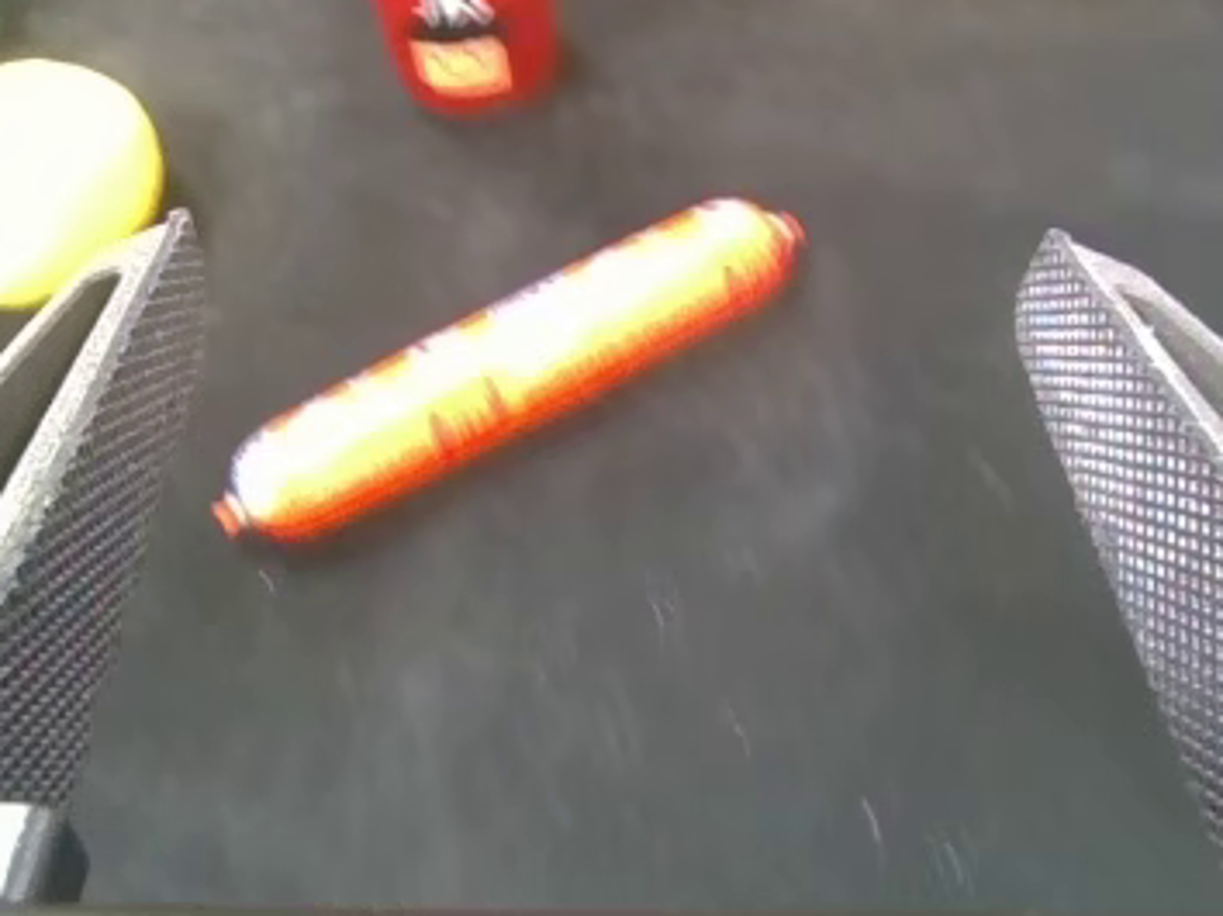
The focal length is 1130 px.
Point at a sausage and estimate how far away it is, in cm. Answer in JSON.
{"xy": [509, 364], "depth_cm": 29.7}
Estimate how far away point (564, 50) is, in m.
0.382
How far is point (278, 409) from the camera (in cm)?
32.8
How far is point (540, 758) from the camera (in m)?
0.271
